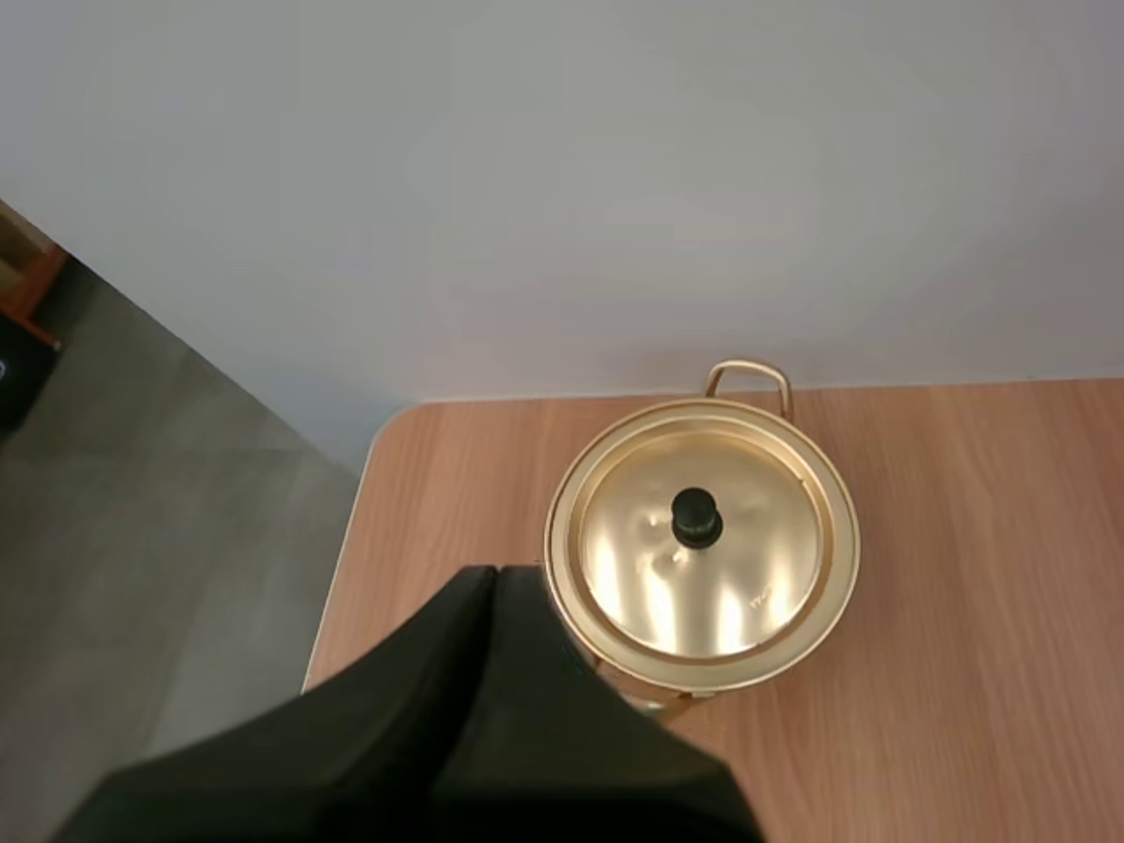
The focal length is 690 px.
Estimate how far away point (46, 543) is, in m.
1.45
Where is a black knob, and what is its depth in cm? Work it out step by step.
Location: (696, 522)
Edge pixels: (695, 488), (699, 547)
Size in the image = √((699 − 695)² + (547 − 488)²) = 59 px
Real size ≈ 3.2 cm
Depth = focal length × real size / size in the image = 690 × 3.2 / 59 = 37.4 cm
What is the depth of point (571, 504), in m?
0.40
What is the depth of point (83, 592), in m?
1.37
